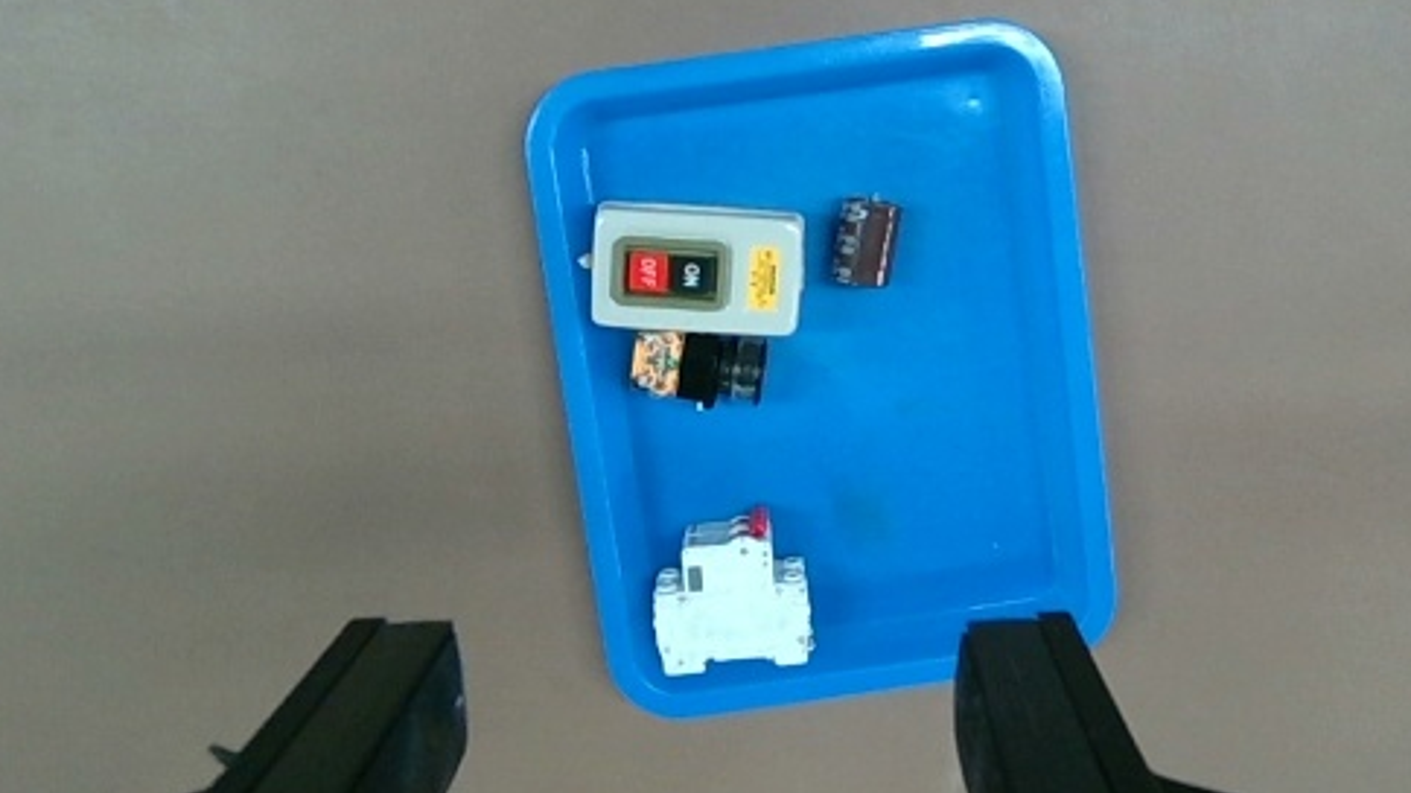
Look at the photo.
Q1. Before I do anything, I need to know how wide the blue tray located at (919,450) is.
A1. about 259 mm

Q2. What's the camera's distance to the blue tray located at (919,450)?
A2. about 593 mm

